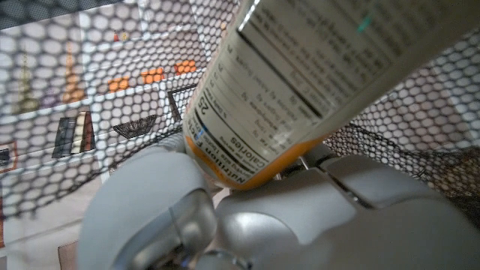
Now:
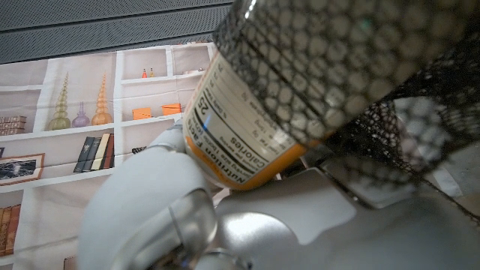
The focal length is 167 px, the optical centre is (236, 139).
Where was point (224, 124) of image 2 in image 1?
moved
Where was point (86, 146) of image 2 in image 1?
[61, 128]
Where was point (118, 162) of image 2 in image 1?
[99, 143]
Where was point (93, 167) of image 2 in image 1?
[73, 151]
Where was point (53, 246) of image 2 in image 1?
[44, 235]
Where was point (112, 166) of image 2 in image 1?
[94, 147]
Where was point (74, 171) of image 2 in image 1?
[53, 156]
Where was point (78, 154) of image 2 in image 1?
[54, 138]
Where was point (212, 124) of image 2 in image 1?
moved
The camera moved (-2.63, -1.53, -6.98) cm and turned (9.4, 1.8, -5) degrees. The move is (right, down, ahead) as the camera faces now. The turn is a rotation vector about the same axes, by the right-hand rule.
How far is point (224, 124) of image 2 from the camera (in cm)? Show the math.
In image 1: it moved, so can't triangulate
Depth ≈ 6.3 cm
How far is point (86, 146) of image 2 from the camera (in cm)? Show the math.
In image 1: (61, 128)
Lens distortion: small
Corrected for the turn = (61, 128) rotated by (-9.4, -1.8, 5) degrees = (51, 140)
Disparity in x = 51 - 86 = -35 px
Pixels from centre = 51 - 236 = -185 px
Depth = (focal length · move right - pixels from centre · move ahead) / disparity = (167 · (-2.63) - (-185) · (-6.98)) / (-35) = (-439.21 - 1291.3) / (-35) = -1730.51 / (-35) = 49.4 cm
